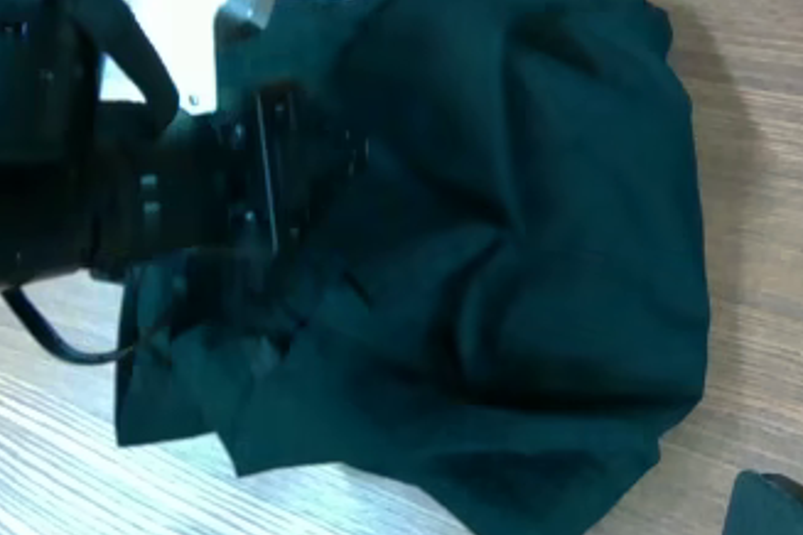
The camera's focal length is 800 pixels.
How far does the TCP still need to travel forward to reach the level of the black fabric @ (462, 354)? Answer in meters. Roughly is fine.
0.24 metres
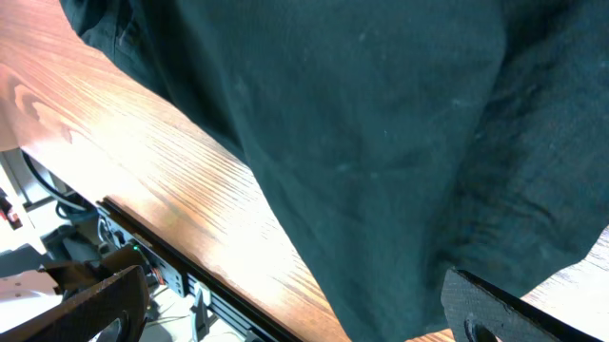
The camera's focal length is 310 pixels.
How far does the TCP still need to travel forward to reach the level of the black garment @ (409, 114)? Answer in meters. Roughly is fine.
0.11 metres
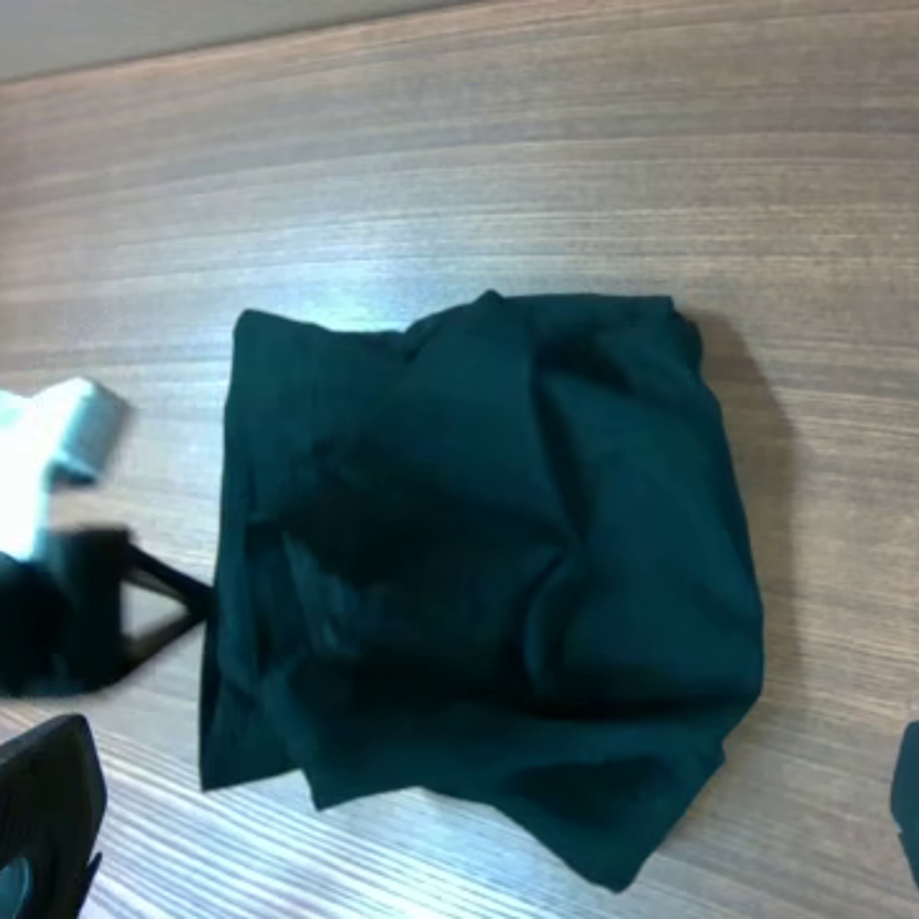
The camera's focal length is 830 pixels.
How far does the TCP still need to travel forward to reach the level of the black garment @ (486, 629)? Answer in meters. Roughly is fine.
0.26 metres
